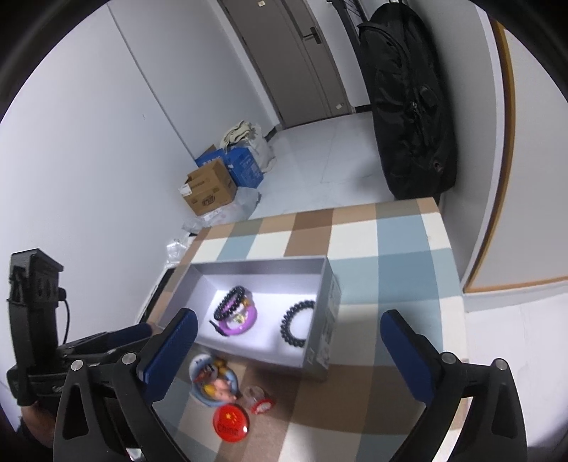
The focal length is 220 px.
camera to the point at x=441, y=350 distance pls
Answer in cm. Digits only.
13.9
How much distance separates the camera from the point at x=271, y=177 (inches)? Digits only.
58.9
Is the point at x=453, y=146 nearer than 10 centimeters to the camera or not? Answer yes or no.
No.
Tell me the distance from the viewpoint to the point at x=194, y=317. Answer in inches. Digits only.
4.0
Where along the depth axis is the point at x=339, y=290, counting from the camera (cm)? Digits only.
21.5
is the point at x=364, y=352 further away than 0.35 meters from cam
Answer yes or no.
No.
